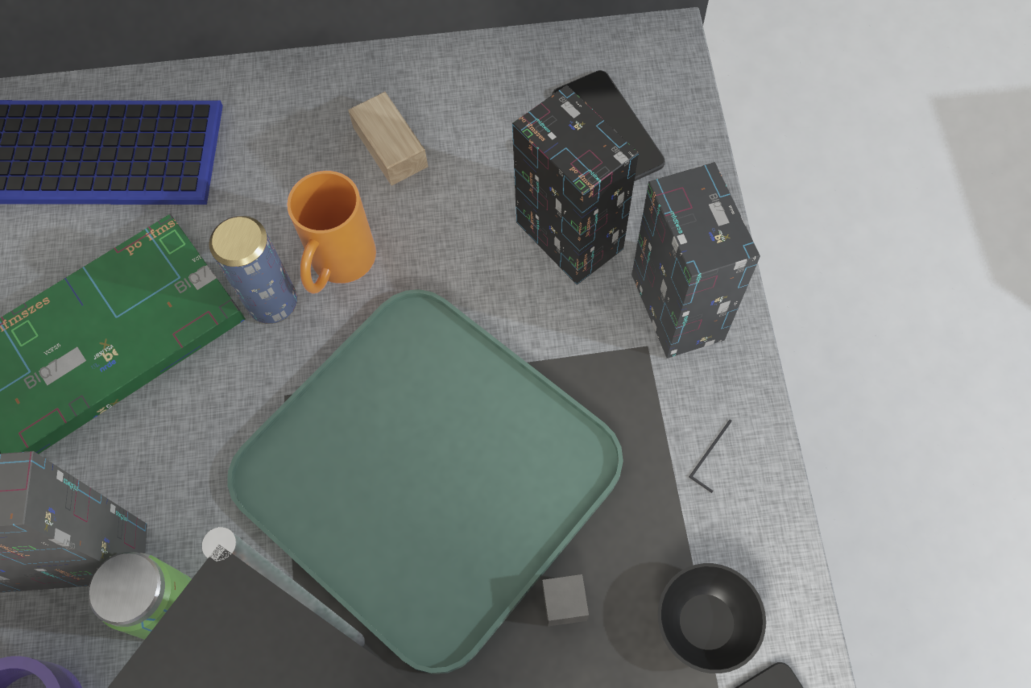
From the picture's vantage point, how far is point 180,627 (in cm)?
50.3

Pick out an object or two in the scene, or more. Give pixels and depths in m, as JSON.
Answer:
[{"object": "can", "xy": [254, 268], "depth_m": 0.919}, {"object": "bowl", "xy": [711, 618], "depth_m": 0.896}]

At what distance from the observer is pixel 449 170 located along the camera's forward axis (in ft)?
3.59

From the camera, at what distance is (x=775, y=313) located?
179.0 centimetres

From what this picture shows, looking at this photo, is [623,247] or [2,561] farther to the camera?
[623,247]

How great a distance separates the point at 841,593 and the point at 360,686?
1276mm

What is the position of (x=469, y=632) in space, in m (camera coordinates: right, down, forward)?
(-0.042, 0.258, 0.897)

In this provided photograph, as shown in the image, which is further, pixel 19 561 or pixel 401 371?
pixel 401 371

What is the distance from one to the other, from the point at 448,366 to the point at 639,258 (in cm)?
21.8

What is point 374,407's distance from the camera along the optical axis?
98.4cm

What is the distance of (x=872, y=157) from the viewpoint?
1.92m

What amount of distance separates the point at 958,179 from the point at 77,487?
1.67 metres

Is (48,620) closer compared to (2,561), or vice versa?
(2,561)

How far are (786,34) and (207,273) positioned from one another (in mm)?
1444

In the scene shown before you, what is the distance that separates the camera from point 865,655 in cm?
155.6

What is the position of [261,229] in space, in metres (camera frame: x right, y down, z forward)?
(-0.233, -0.105, 0.918)

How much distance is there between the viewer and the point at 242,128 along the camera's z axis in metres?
1.12

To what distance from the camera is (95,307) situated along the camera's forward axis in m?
1.01
